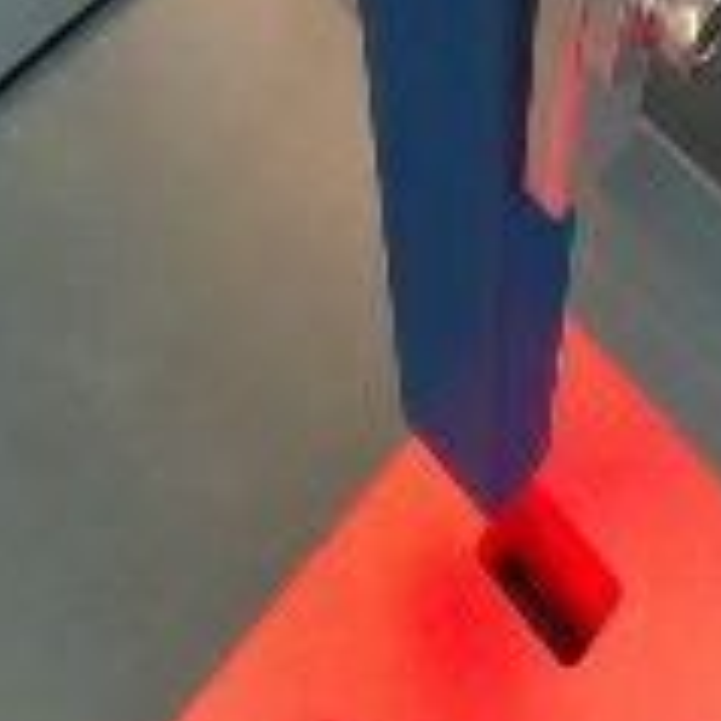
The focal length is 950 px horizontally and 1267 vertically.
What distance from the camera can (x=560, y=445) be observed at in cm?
26.8

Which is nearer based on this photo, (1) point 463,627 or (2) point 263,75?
(1) point 463,627

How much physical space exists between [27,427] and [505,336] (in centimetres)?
20.9

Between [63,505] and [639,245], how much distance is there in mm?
214

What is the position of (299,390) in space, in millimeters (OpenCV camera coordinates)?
(-20, 7, 332)

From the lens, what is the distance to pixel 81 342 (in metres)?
0.340

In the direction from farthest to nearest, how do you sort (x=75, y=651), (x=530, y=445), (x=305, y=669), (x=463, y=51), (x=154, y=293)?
1. (x=154, y=293)
2. (x=75, y=651)
3. (x=305, y=669)
4. (x=530, y=445)
5. (x=463, y=51)

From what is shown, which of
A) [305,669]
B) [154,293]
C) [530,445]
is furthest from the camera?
[154,293]

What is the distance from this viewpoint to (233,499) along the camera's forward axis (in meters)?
0.319

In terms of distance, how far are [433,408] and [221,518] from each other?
4.85 inches

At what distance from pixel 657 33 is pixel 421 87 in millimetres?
47

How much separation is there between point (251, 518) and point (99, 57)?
163 millimetres

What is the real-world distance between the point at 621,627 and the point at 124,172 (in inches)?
8.76

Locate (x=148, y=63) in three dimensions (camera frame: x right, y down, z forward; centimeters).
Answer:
(-8.5, -9.0, 38.3)

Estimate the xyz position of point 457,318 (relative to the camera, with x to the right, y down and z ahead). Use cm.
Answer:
(1.9, -0.6, 17.9)

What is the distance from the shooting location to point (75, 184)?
1.191 ft

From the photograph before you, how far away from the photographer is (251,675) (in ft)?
0.817

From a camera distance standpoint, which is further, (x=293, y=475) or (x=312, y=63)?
(x=312, y=63)

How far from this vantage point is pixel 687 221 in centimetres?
35.1

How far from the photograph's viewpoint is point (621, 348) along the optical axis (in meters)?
0.334

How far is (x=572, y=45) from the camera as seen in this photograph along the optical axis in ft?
0.380

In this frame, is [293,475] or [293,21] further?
[293,21]

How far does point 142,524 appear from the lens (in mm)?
317
